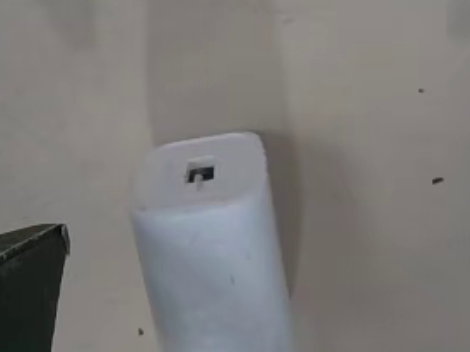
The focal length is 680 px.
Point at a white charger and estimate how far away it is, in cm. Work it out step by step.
Position in the image: (202, 204)
Edges: (153, 311), (287, 290)
Size in the image = sqrt((287 - 153)^2 + (311 - 290)^2) = 136 px
True size: about 2.3 cm
Depth = focal length * true size / size in the image = 680 * 2.3 / 136 = 11.5 cm
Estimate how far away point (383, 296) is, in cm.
15.4
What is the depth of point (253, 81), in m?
0.14
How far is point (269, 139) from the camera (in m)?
0.14
